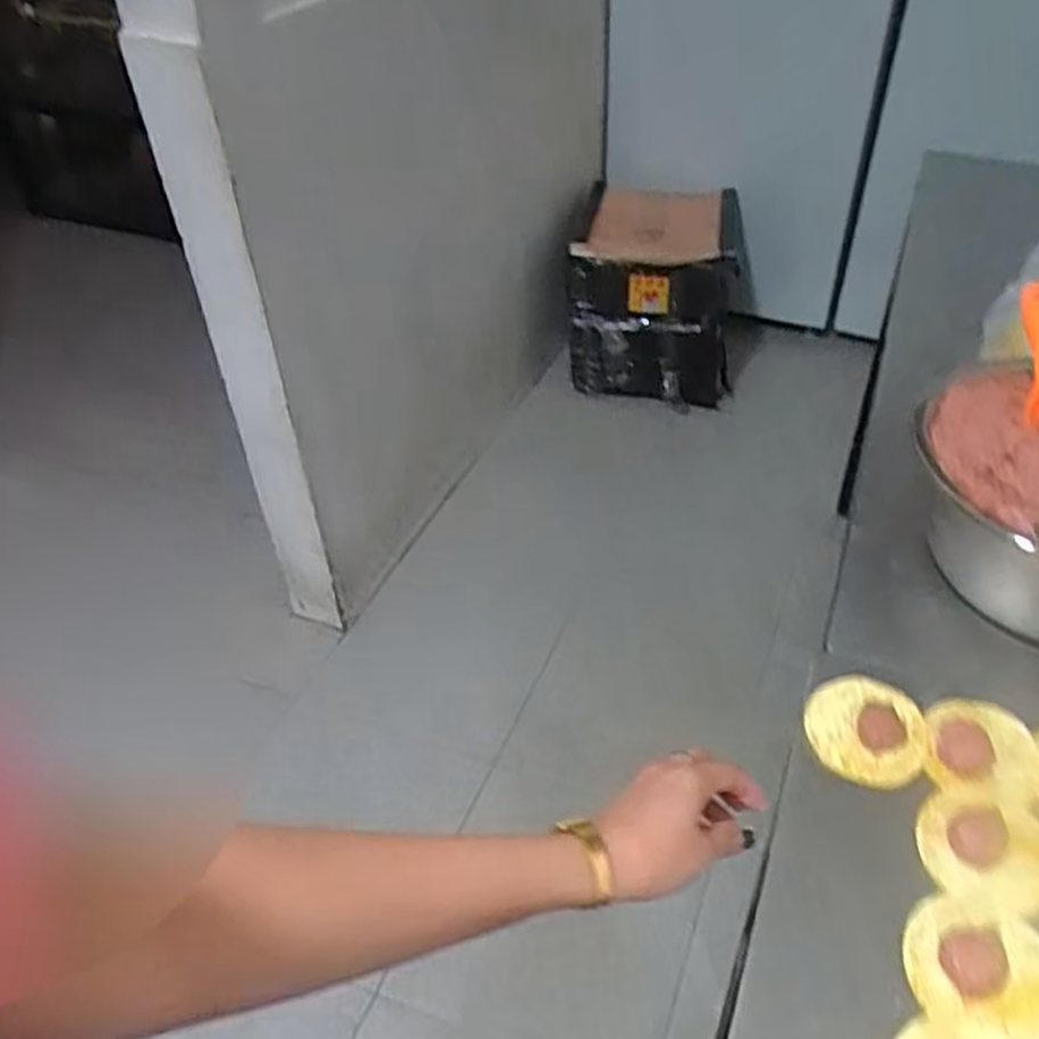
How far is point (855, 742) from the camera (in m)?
0.611
